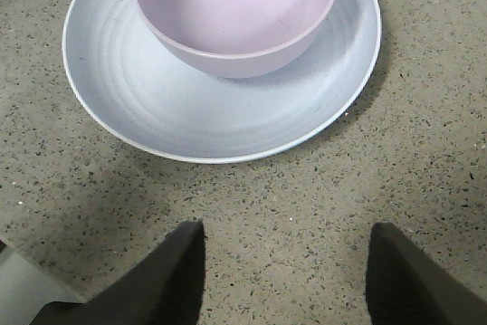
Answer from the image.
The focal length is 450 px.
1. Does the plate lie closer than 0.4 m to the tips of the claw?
yes
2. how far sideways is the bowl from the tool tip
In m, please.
0.037 left
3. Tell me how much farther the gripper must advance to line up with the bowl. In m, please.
0.254
